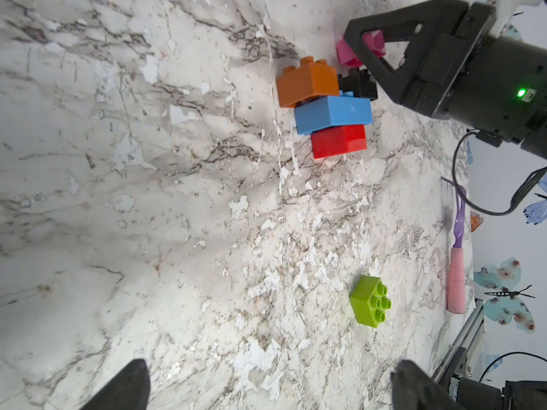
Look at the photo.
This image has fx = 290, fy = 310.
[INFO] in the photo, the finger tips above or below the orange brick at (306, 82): below
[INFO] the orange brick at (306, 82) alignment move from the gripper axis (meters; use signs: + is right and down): [0.025, -0.072]
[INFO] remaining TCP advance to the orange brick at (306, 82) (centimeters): 14.2
